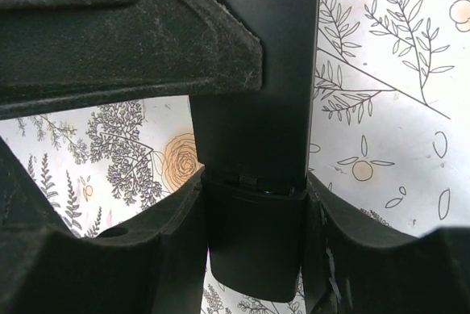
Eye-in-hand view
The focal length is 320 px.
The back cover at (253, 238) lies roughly 0.038m from the fingertips.
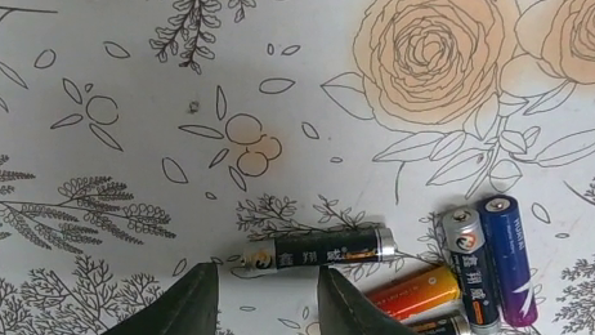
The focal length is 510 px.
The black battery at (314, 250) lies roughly 0.016m from the fingertips.
